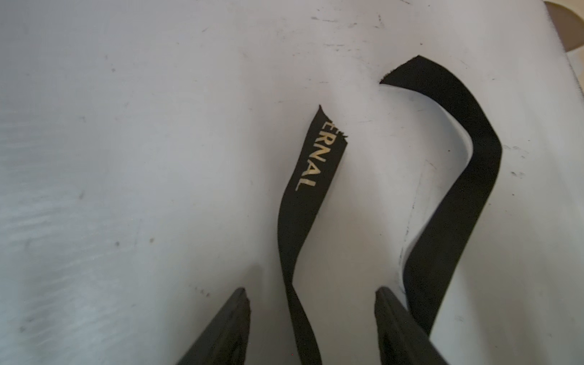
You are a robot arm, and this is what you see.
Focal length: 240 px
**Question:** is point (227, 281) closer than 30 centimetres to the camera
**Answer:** yes

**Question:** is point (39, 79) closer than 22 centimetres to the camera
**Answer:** yes

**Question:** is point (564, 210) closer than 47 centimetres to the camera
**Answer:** yes

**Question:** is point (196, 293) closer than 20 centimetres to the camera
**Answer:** yes

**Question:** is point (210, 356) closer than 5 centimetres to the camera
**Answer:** no

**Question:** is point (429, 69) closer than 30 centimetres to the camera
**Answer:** yes

